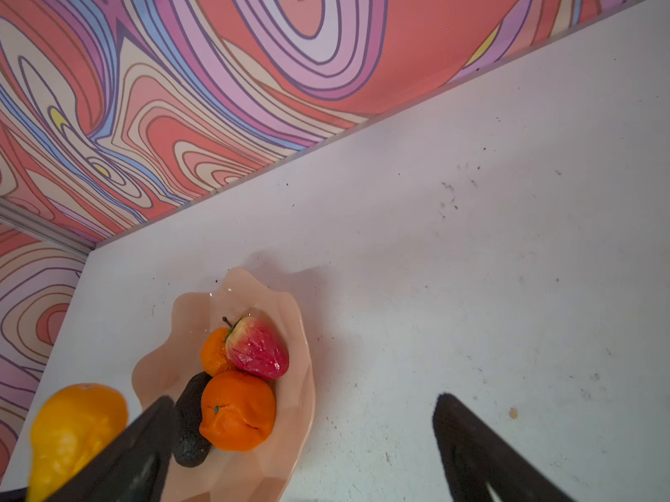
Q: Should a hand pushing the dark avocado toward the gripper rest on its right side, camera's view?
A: No
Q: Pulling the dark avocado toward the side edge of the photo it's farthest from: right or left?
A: Right
